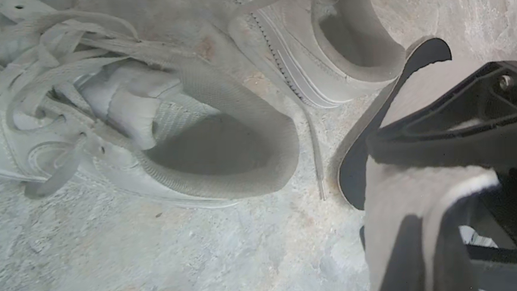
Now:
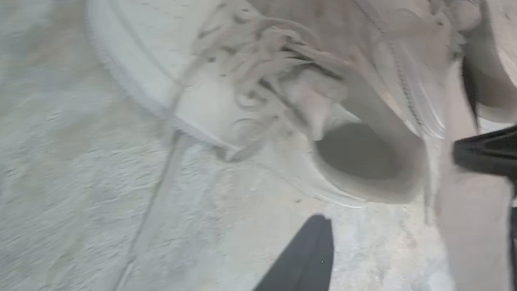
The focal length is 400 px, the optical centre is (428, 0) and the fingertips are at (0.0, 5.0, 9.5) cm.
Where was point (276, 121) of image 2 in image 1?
[83, 138]
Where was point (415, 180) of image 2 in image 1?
[285, 163]
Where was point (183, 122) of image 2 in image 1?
out of view
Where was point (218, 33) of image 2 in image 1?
out of view
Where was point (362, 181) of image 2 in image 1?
[222, 179]
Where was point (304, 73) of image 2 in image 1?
[117, 72]
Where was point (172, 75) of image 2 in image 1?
out of view
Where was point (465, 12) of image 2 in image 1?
out of view
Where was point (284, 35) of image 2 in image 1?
[80, 31]
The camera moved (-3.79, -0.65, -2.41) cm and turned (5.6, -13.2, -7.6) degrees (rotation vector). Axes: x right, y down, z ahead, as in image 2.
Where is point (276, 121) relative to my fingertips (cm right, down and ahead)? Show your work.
In image 1: (83, 138)
Lens distortion: small
With the camera's turn undone = (83, 138) rotated by (-5.6, 13.2, 7.6) degrees = (197, 122)
Parallax in x = 197 - 276 = -79 px
Pixels from centre = 197 - 428 = -231 px
Depth = (focal length × move right - pixels from centre × move ahead) / parallax = (400 × (-3.79) - (-231) × (-2.41)) / (-79) = (-1516 - 556.71) / (-79) = -2072.71 / (-79) = 26.2 cm
Right of the camera ≈ -9.9 cm
Down from the camera ≈ 7.4 cm
Offset = (right, down, depth) - fingertips = (-9.9, 7.4, 26.2) - (0.0, 5.0, 9.5) = (-9.9, 2.4, 16.7) cm
If I closed now, would that point be between the fingertips? no
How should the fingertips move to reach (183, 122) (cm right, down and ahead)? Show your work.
In image 1: out of view, so can't triangulate
Depth by eye ≈ 29.3 cm
Right of the camera ≈ -17.9 cm
Down from the camera ≈ 8.3 cm
Offset = (right, down, depth) - fingertips = (-17.9, 8.3, 29.3) - (0.0, 5.0, 9.5) = (-17.9, 3.3, 19.8) cm
If I closed now, would that point be between the fingertips? no
